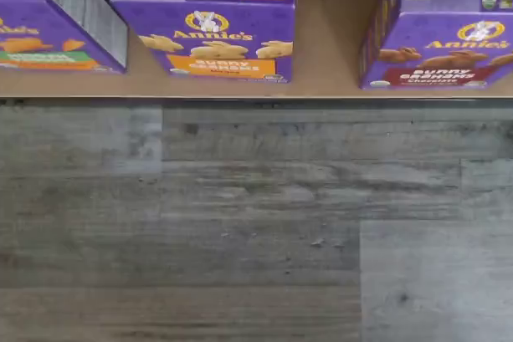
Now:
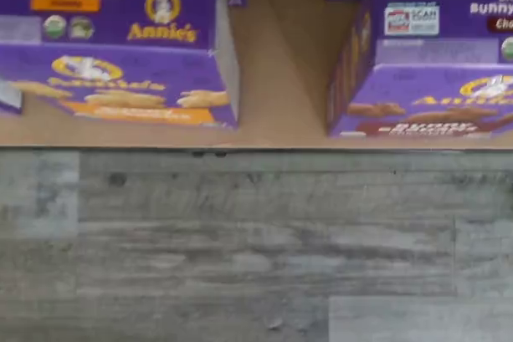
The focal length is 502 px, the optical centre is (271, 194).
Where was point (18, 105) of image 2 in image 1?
[124, 66]
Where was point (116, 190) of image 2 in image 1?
[191, 137]
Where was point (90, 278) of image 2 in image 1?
[172, 205]
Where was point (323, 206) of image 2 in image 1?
[354, 149]
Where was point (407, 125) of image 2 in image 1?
[422, 72]
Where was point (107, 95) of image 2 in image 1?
[208, 47]
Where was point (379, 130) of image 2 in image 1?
[401, 77]
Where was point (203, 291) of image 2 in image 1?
[260, 216]
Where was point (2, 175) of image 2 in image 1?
[102, 125]
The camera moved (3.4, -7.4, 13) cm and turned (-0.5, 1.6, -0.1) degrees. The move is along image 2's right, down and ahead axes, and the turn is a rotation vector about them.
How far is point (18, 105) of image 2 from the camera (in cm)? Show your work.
Match in image 1: (124, 66)
Lens distortion: small
Without the rotation = (124, 66) rotated by (0.5, -1.6, 0.1) degrees = (109, 60)
Parallax in x = 109 - 18 = 91 px
Pixels from centre = 109 - 271 = -162 px
Depth = (focal length * move right - pixels from centre * move ahead) / parallax = (502 * 3.4 - (-162) * 13) / 91 = (1706.8 - (-2106)) / 91 = 3812.8 / 91 = 41.9 cm
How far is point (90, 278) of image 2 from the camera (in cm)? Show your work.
Match in image 1: (172, 205)
Lens distortion: small
Without the rotation = (172, 205) rotated by (0.5, -1.6, 0.1) degrees = (157, 200)
Parallax in y = 200 - 278 = -78 px
Pixels from centre = 200 - 194 = 6 px
Depth = (focal length * move down - pixels from centre * move ahead) / parallax = (502 * (-7.4) - 6 * 13) / (-78) = (-3714.8 - 78) / (-78) = -3792.8 / (-78) = 48.6 cm
